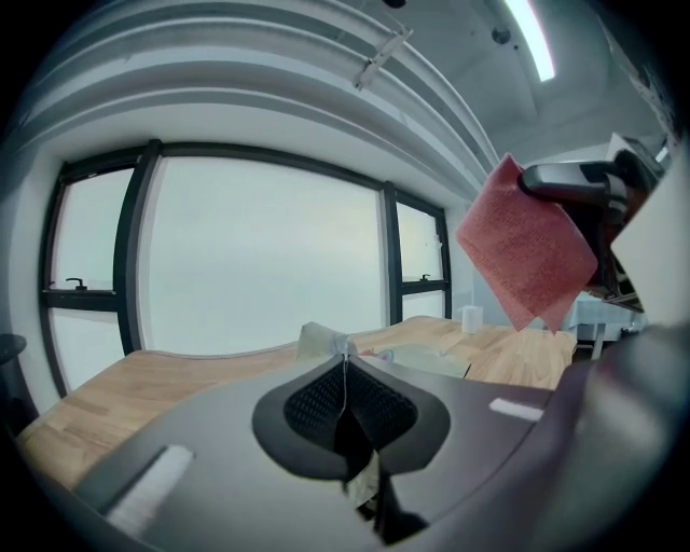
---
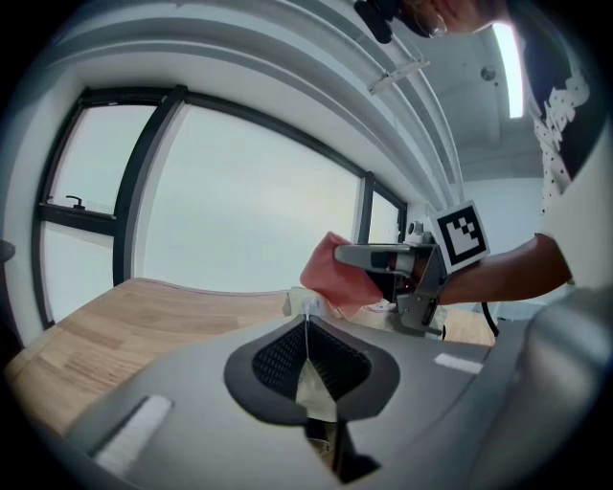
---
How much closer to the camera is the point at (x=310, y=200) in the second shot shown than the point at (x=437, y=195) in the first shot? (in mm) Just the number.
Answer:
299
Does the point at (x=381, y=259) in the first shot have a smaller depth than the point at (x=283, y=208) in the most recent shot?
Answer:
no
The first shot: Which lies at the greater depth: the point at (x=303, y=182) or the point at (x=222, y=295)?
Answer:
point at (x=303, y=182)
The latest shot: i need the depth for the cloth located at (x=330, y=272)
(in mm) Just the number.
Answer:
214
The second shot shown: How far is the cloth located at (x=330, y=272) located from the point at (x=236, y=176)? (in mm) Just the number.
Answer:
856
